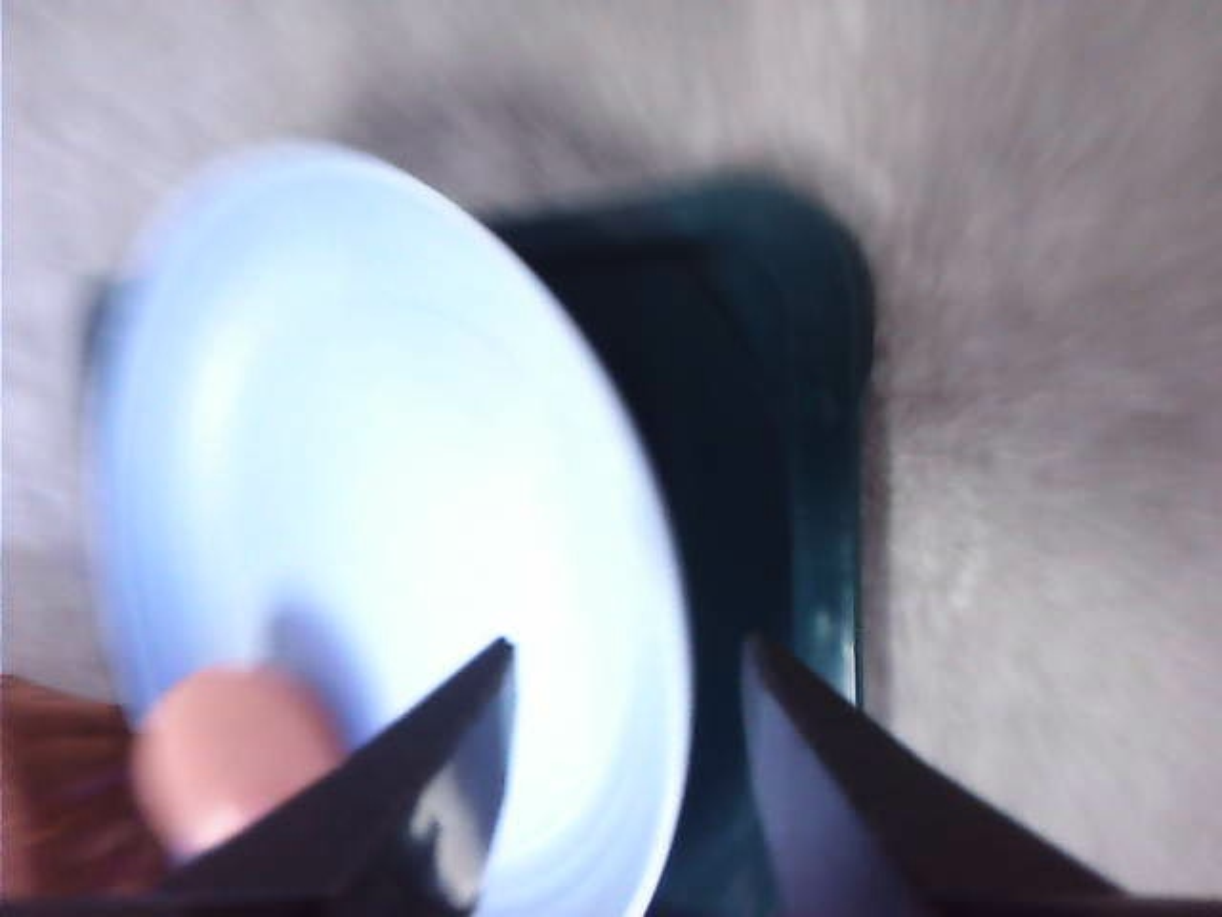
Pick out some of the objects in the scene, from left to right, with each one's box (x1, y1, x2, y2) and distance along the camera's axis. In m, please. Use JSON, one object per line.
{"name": "white plate", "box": [90, 147, 691, 915], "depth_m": 0.222}
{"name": "dark green tray", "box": [493, 178, 873, 915], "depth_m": 0.163}

